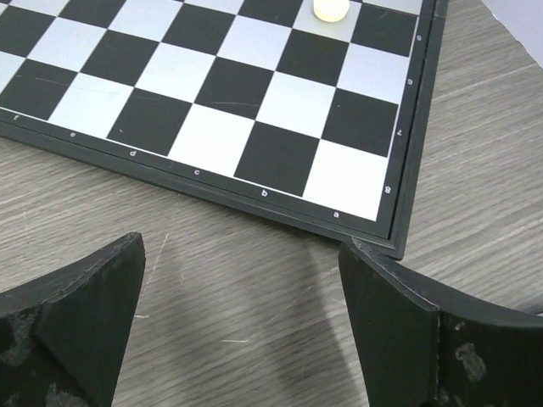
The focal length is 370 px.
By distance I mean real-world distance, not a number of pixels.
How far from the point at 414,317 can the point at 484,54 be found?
24.2 cm

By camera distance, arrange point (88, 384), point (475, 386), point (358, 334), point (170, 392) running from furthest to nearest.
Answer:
point (170, 392) > point (358, 334) > point (88, 384) > point (475, 386)

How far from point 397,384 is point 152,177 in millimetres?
141

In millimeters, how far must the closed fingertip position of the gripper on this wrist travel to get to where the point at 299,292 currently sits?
51

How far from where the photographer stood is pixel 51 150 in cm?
18.7

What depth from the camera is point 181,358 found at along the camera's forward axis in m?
0.168

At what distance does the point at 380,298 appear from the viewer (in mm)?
105

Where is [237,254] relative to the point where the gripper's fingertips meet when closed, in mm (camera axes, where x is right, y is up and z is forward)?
(-5, -9, 41)

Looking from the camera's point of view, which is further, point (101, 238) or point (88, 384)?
point (101, 238)

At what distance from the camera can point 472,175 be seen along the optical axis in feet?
0.712

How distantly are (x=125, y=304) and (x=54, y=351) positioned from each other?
0.152 ft

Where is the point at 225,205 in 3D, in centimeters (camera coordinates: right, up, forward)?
(-2.6, -0.1, 20.0)

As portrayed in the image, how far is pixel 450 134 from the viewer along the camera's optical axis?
0.749 ft

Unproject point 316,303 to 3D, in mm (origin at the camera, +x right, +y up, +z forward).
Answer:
(22, -49, 182)

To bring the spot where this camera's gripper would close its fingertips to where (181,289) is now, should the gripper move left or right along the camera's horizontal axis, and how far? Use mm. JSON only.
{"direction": "left", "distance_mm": 33}

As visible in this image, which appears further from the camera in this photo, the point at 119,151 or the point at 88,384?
the point at 119,151

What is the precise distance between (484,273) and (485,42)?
167 mm

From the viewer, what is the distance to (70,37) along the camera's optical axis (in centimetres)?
21.8

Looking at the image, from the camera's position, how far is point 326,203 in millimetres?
182

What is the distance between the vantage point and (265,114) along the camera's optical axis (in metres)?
0.202

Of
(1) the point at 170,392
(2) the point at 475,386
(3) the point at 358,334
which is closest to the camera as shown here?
(2) the point at 475,386

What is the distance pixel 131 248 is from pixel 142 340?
0.211 feet

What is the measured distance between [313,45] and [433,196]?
0.114m

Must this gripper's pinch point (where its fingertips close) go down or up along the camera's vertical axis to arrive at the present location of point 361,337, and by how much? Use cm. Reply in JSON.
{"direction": "down", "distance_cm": 2.6}

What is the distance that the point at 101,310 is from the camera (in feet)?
0.340

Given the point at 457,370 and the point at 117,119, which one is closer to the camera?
the point at 457,370

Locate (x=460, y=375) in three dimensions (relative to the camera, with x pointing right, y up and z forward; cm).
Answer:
(3.4, -3.1, 6.7)
